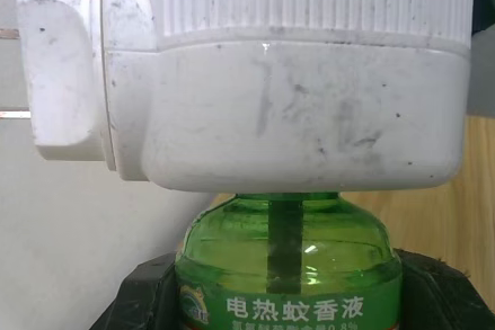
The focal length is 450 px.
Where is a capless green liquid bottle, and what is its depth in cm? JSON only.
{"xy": [286, 306], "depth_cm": 6.7}
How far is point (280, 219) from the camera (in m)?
0.069
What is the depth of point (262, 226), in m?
0.069
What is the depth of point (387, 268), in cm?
7.4
